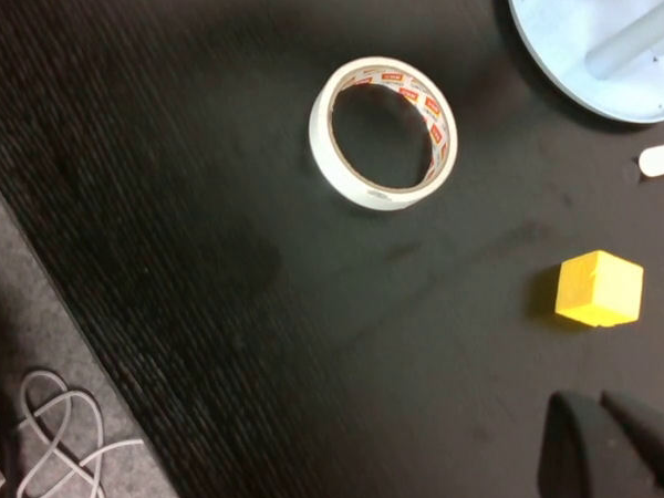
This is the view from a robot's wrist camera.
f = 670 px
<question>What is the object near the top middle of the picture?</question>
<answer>A roll of white tape</answer>
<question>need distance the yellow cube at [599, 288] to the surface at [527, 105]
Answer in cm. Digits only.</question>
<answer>13.9</answer>
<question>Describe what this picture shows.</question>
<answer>A roll of white tape and a yellow cube sit on a dark surface, with part of a round pale object at the top right, dark gripper tips at the bottom right, and a pale cable on a grey floor at the lower left.</answer>
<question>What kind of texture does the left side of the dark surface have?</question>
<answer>Fine parallel ridges</answer>
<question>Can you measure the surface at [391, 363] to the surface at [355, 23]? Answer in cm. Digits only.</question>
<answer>21.6</answer>
